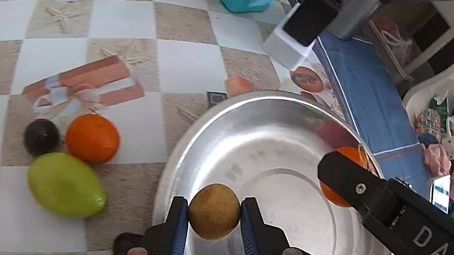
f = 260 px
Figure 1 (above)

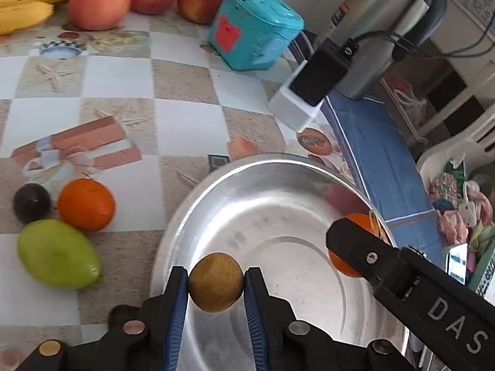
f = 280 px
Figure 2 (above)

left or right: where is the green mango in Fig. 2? Left
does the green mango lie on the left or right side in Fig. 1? Left
